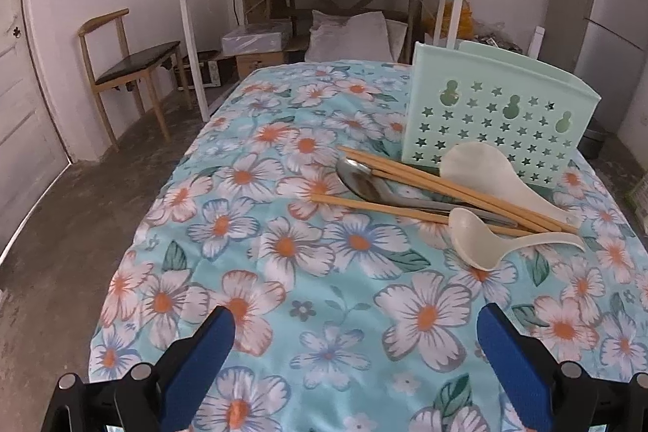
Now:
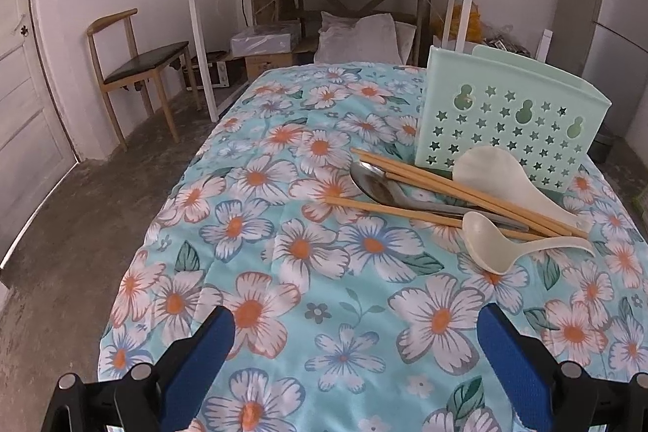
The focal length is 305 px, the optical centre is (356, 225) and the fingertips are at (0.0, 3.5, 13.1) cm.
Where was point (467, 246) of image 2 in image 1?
[454, 243]
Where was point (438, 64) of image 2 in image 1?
[423, 60]
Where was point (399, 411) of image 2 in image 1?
[385, 409]
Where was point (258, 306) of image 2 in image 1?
[244, 304]
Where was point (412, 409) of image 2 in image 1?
[399, 407]
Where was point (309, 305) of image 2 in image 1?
[294, 303]
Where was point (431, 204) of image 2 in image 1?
[418, 201]
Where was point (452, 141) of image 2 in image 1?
[439, 137]
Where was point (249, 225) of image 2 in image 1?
[236, 224]
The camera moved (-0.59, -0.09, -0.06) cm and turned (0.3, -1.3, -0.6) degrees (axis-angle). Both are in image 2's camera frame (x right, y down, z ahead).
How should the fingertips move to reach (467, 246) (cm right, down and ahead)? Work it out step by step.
Match in image 1: (454, 243)
Lens distortion: small
Without the rotation = (454, 243) rotated by (-0.3, 1.3, 0.6) degrees = (462, 246)
Disparity in x = 462 − 467 = -5 px, too small to triangulate
Depth by eye ≈ 22.0 cm
Right of the camera ≈ 8.4 cm
Down from the camera ≈ 1.6 cm
From the fingertips = (right, down, depth) − fingertips = (8.4, 1.6, 22.0) − (0.0, 3.5, 13.1) = (8.4, -1.9, 8.9) cm
Between the fingers? no
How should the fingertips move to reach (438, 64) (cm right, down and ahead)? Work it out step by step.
Match in image 1: (423, 60)
Lens distortion: too large to triangulate
Depth by eye ≈ 21.1 cm
Right of the camera ≈ 6.4 cm
Down from the camera ≈ -12.8 cm
From the fingertips = (right, down, depth) − fingertips = (6.4, -12.8, 21.1) − (0.0, 3.5, 13.1) = (6.4, -16.3, 8.0) cm
Between the fingers? no
